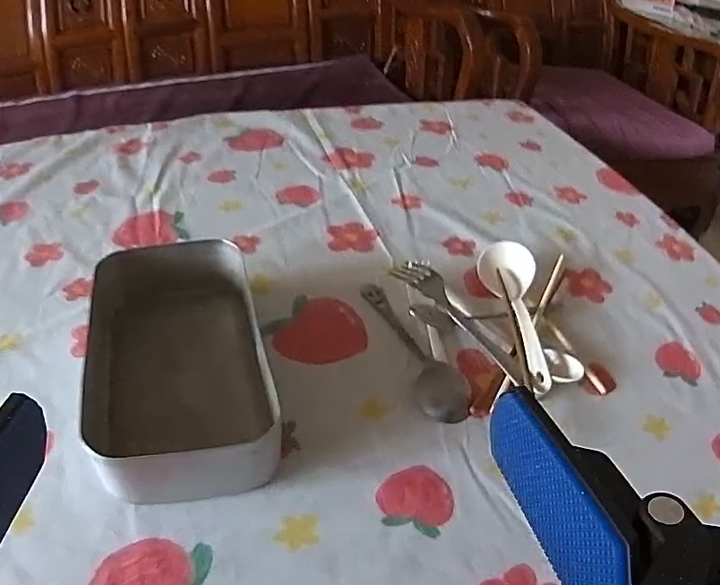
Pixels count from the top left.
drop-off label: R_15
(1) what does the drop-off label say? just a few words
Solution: it says R_15
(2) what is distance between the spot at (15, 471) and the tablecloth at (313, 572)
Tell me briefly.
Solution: Best guess: 24.3 cm.
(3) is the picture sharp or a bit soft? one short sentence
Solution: it's a little soft, but the main objects are still easy to make out.
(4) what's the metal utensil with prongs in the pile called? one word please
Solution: fork
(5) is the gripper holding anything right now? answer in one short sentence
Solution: no, its jaws are open and don't seem to be holding anything.
